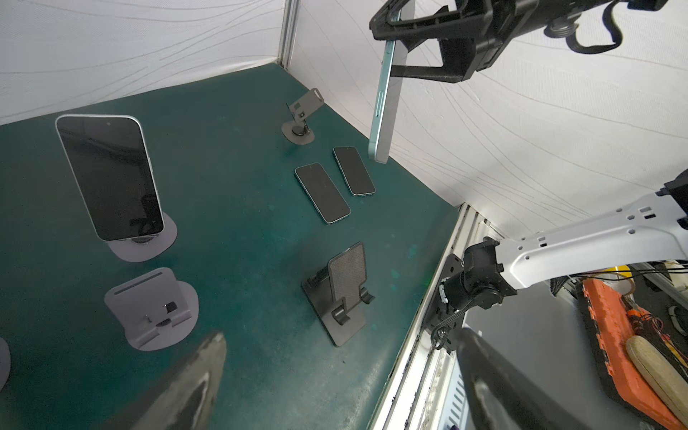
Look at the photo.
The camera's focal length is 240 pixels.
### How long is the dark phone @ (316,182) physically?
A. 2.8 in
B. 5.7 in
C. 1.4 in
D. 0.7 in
B

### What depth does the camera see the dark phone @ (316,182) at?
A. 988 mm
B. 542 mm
B

